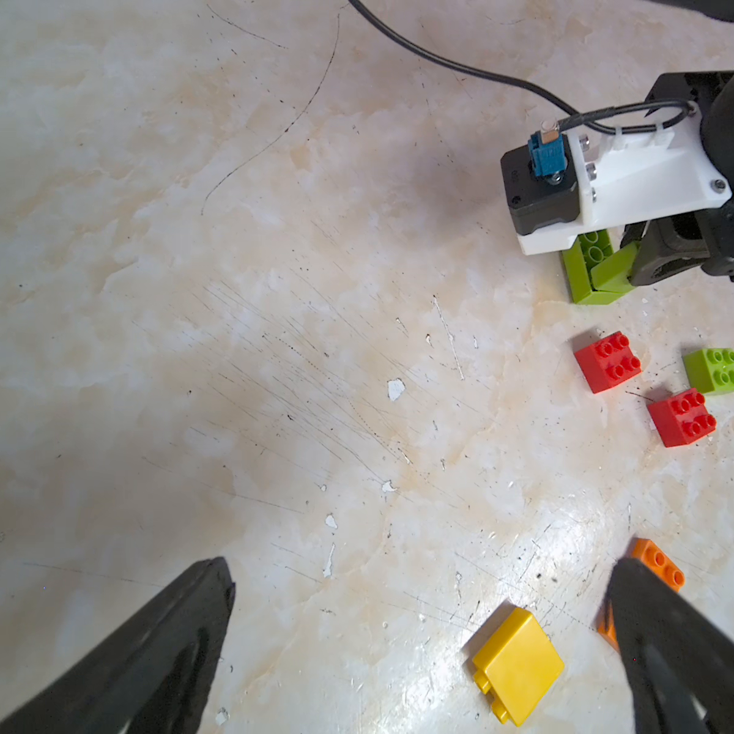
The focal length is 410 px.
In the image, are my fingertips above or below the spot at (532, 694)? above
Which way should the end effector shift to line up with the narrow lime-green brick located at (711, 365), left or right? right
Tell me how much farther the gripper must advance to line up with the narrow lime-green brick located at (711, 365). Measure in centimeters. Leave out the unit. 21.2
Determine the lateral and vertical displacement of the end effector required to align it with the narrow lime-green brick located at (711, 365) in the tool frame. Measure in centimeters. right by 22.9, down by 6.2
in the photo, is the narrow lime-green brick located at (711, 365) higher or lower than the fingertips higher
